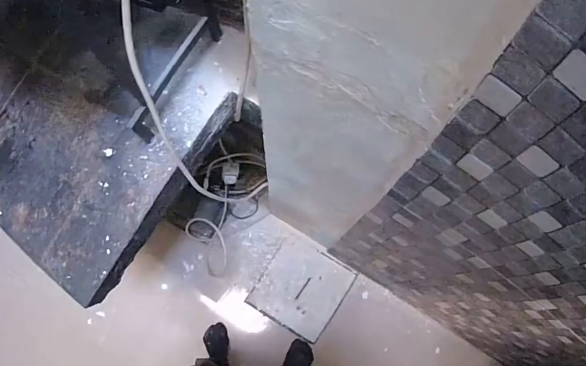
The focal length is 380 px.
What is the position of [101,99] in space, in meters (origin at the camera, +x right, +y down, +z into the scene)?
(-0.361, -0.169, 0.650)

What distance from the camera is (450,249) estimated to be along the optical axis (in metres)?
0.656

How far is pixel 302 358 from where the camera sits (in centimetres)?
123.7

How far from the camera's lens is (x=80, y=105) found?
0.654 meters

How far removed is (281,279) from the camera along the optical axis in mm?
1385

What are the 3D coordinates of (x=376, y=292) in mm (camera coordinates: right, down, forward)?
(322, 397, 1343)

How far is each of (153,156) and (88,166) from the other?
0.428ft

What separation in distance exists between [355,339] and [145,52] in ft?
3.794

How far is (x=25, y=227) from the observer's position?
585mm

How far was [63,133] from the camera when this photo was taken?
0.640 m

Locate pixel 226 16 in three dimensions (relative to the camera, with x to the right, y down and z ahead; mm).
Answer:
(-114, -322, 670)

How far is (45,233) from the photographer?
0.584 meters

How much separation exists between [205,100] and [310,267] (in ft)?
3.029

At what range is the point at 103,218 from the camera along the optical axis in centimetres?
59.5

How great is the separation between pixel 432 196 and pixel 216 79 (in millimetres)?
415

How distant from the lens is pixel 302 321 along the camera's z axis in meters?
1.324
